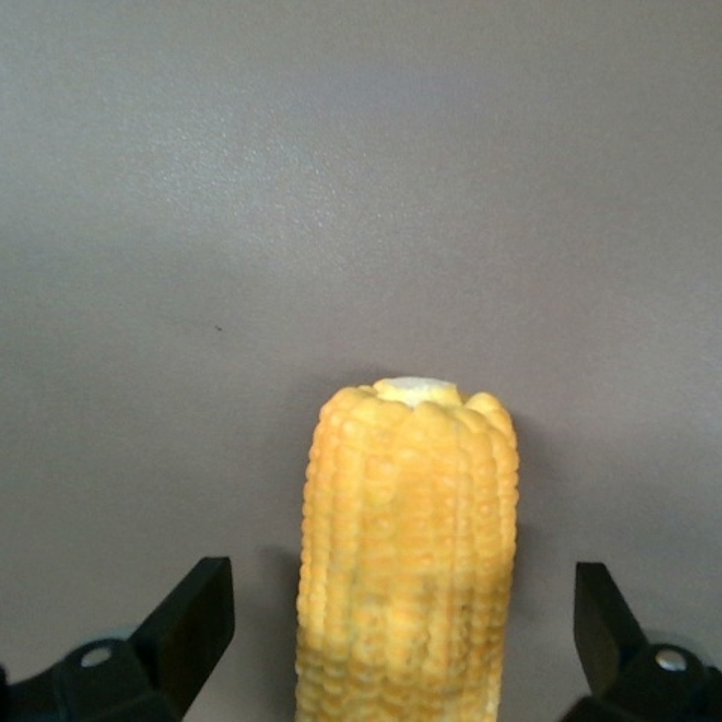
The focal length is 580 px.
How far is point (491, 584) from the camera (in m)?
0.131
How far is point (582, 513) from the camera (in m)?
0.166
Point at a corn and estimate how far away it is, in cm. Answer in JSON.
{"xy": [411, 473], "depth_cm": 12.5}
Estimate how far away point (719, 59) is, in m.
0.159
